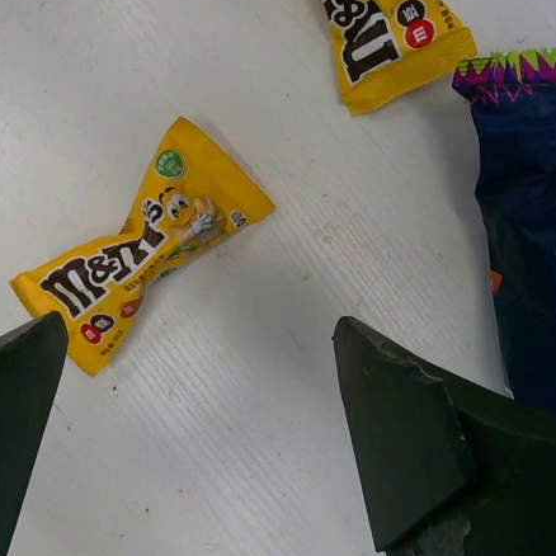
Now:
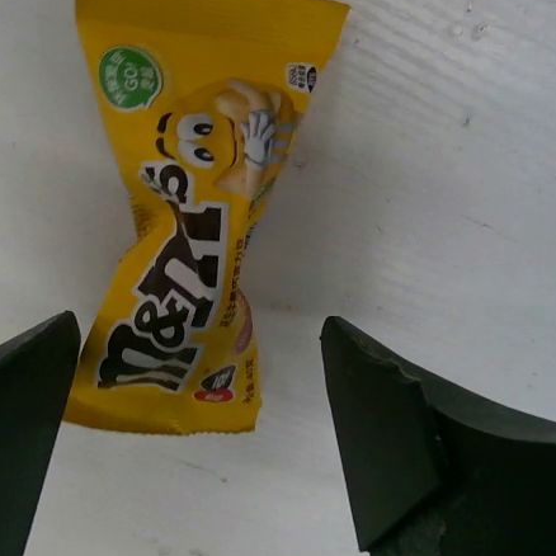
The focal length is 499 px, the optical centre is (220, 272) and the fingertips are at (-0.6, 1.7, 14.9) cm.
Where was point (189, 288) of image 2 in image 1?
[125, 260]
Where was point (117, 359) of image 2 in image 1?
[64, 273]
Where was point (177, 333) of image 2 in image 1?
[103, 276]
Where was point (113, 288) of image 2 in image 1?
[89, 243]
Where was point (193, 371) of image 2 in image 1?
[93, 305]
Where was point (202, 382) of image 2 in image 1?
[92, 317]
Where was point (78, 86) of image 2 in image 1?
[139, 160]
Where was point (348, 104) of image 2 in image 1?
[255, 241]
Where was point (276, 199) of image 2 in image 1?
[198, 264]
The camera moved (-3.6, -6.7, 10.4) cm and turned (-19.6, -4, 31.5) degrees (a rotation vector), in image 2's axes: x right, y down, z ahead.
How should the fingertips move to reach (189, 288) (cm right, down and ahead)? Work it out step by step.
Same point in image 1: (125, 260)
Lens distortion: small
With the camera's turn undone = (125, 260) rotated by (19.6, 4, -31.5) degrees = (116, 137)
Shift in y = 137 − 288 = -151 px
Pixels from centre = 137 − 272 = -135 px
Depth = (focal length × move down − pixels from centre × move ahead) / shift = (499 × (-6.7) − (-135) × 10.4) / (-151) = (-3343.3 − (-1404)) / (-151) = -1939.3 / (-151) = 12.8 cm
Right of the camera = (x − centre x) × depth / focal length = (189 − 220) × 12.8 / 499 = -0.8 cm
Down from the camera = (y − centre y) × depth / focal length = (288 − 272) × 12.8 / 499 = 0.4 cm
Offset = (right, down, depth) − fingertips = (-0.8, 0.4, 12.8) − (-0.6, 1.7, 14.9) = (-0.2, -1.3, -2.1) cm
Between the fingers? no
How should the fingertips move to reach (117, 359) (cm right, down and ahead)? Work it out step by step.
Same point in image 1: (64, 273)
Lens distortion: small
With the camera's turn undone = (64, 273) rotated by (19.6, 4, -31.5) degrees = (73, 182)
Shift in y = 182 − 359 = -177 px
Pixels from centre = 182 − 272 = -90 px
Depth = (focal length × move down − pixels from centre × move ahead) / shift = (499 × (-6.7) − (-90) × 10.4) / (-177) = (-3343.3 − (-936)) / (-177) = -2407.3 / (-177) = 13.6 cm
Right of the camera = (x − centre x) × depth / focal length = (117 − 220) × 13.6 / 499 = -2.8 cm
Down from the camera = (y − centre y) × depth / focal length = (359 − 272) × 13.6 / 499 = 2.4 cm
Offset = (right, down, depth) − fingertips = (-2.8, 2.4, 13.6) − (-0.6, 1.7, 14.9) = (-2.2, 0.7, -1.3) cm
Between the fingers? maybe
